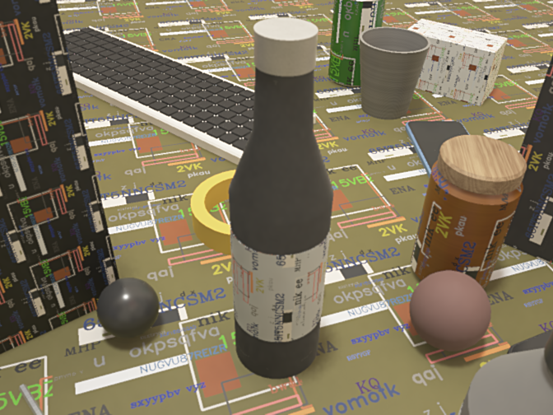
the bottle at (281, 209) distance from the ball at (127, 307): 5.9 inches
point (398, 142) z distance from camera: 24.5 inches
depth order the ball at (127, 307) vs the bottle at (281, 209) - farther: The ball
